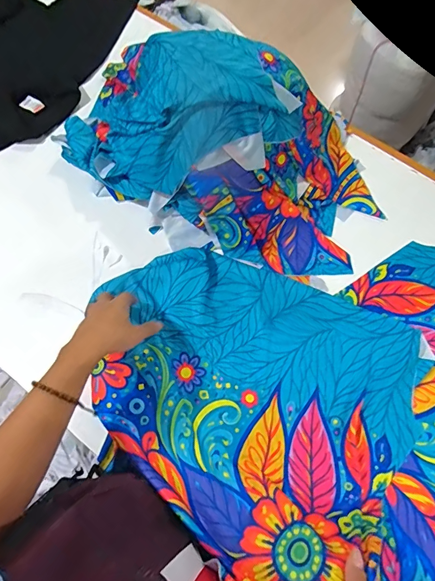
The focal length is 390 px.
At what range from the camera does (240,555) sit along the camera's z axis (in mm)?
463

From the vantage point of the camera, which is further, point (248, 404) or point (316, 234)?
point (316, 234)

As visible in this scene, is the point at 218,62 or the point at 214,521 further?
the point at 218,62

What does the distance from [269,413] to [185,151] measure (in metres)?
0.426

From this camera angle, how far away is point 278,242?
2.291 ft

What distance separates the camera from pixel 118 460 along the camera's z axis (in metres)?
0.558

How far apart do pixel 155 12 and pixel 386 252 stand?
99.6 cm

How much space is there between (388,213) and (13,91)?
0.832 meters

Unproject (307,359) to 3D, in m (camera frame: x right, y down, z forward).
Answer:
(0.146, 0.111, 0.628)

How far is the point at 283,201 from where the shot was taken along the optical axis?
2.259 ft

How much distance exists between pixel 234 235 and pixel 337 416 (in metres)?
0.338

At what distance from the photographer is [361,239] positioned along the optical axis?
0.724 meters

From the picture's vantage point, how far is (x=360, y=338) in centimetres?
64.1

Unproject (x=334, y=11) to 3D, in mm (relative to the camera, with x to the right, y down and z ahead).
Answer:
(615, -1472, 2059)

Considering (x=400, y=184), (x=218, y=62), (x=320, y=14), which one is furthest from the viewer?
(x=320, y=14)

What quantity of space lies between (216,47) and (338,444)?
63.4 centimetres

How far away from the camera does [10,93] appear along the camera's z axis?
851 mm

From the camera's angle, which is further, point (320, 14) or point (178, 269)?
point (320, 14)

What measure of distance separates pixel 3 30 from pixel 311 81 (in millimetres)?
1753

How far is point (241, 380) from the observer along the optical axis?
2.000 feet

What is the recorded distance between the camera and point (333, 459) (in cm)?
56.9

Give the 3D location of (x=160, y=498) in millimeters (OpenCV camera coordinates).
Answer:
(-72, 262, 491)

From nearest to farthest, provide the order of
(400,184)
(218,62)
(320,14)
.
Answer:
(218,62)
(400,184)
(320,14)
